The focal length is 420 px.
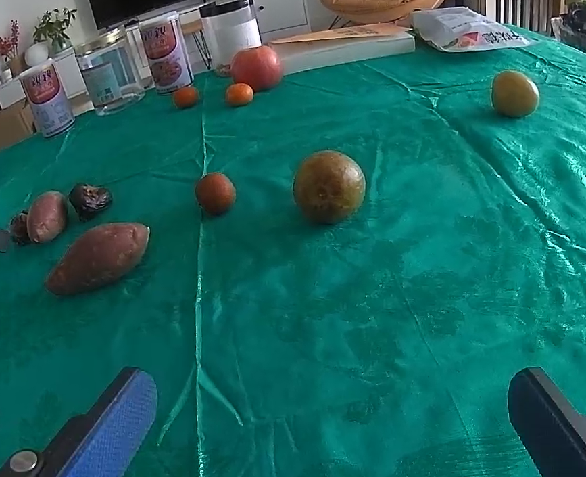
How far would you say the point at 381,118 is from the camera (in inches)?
15.63

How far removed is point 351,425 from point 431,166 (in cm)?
22.1

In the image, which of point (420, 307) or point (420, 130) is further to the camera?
point (420, 130)

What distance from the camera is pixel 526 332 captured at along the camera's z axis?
18.9cm

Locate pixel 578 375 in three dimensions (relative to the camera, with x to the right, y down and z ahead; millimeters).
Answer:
(139, 68, 161)

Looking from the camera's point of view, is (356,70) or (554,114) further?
(356,70)

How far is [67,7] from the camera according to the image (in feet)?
7.727

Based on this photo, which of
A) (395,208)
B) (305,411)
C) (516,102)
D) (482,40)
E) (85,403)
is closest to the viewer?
(305,411)

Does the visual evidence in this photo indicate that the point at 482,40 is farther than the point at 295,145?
Yes

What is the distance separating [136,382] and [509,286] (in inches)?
7.86

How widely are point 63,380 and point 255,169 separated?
9.16 inches

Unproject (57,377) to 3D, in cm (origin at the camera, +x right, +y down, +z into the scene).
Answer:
(-15.1, 8.6, 22.3)

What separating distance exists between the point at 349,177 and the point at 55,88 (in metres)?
0.548

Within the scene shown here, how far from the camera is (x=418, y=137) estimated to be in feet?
1.171

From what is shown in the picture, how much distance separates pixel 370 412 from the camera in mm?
177

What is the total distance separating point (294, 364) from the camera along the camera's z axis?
0.674 ft

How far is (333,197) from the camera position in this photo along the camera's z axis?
0.264 meters

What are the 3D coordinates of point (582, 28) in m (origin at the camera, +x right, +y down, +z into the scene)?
(0.615, -0.470, 0.657)

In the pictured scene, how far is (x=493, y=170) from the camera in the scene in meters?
0.300

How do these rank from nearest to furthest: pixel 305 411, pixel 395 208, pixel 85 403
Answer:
pixel 305 411 < pixel 85 403 < pixel 395 208

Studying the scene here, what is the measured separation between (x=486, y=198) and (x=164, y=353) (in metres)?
0.239

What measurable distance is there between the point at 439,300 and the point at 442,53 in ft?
1.543

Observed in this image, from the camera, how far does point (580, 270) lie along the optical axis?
209 millimetres
